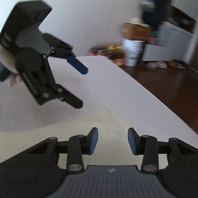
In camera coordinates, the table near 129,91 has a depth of 27 centimeters.
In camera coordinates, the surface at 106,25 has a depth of 162 centimeters.
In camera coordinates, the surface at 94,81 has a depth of 29 centimeters.
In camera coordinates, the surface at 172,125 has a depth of 20 centimeters.
